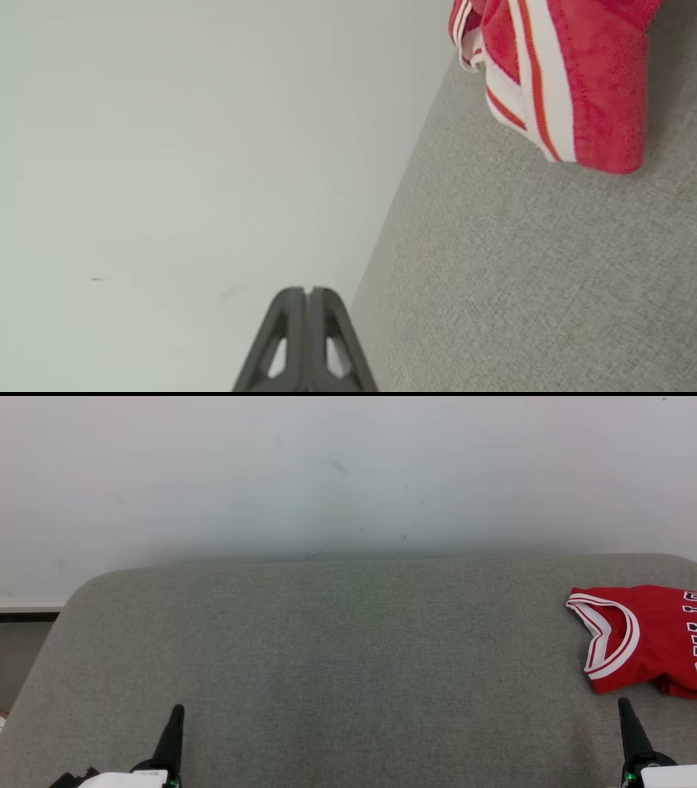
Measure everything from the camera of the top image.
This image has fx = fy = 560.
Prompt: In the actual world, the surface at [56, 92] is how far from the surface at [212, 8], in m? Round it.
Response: Close to 0.14m.

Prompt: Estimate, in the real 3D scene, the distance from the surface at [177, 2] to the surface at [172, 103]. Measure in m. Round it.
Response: Approximately 0.08m.

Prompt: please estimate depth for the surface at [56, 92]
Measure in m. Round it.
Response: I'd say 0.42m.

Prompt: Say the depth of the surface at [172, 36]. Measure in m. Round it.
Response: It's 0.42m away.

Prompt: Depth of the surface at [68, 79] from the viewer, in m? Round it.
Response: It's 0.42m away.

